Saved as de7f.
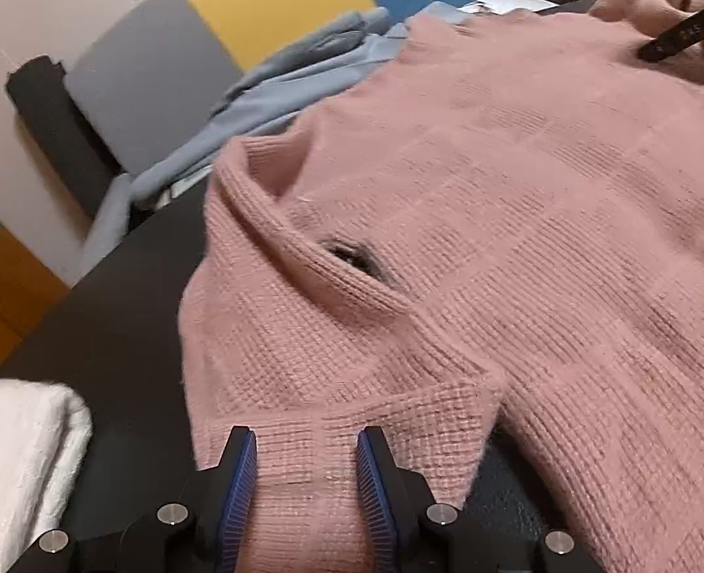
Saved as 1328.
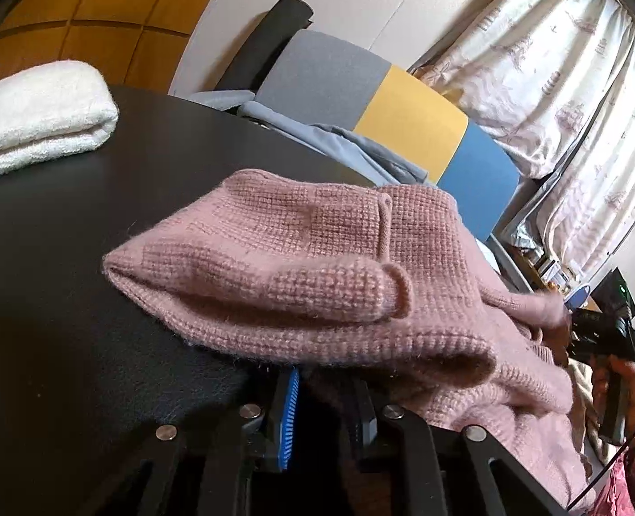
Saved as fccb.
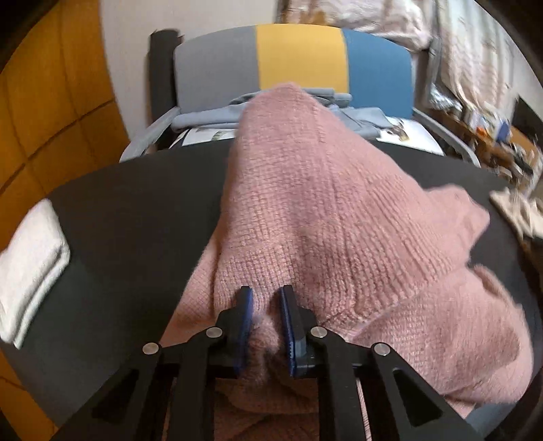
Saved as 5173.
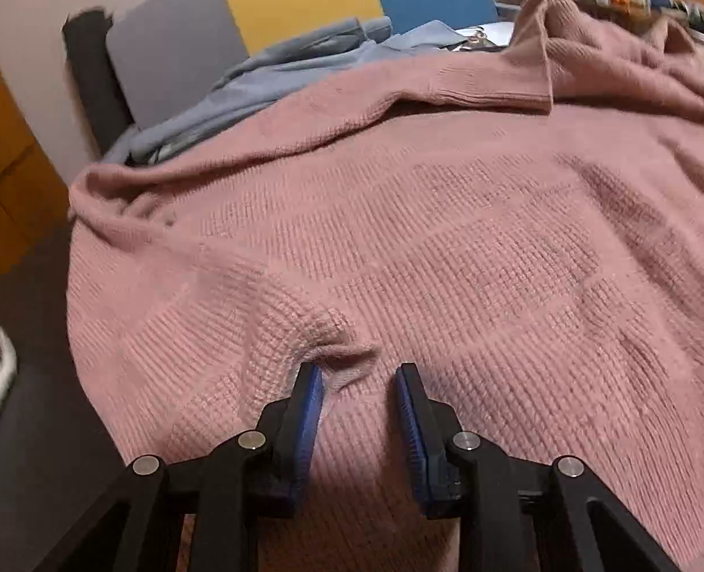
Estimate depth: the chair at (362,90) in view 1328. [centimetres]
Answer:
86.4
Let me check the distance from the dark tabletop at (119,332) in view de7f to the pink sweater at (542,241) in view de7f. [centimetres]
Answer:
32.6
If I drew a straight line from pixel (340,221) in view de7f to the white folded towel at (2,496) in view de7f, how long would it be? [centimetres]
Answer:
28.3
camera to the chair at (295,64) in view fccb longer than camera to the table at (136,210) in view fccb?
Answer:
Yes
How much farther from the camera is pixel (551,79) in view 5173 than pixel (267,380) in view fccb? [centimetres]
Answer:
11.3
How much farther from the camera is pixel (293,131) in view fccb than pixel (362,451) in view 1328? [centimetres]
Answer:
7.4
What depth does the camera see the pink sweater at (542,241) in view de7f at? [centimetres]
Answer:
15.9
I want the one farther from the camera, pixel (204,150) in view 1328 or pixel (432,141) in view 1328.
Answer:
pixel (432,141) in view 1328
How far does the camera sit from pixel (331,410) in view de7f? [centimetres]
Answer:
12.9
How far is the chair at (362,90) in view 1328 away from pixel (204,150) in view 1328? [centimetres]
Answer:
82.3
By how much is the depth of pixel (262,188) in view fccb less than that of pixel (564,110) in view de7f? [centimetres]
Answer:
9.2
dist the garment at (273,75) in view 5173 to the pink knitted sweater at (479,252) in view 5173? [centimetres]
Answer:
72.6
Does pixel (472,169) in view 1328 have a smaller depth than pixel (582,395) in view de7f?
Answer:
No
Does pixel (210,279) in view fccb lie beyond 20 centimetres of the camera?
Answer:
No
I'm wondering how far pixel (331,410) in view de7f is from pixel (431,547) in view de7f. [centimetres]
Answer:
6.8
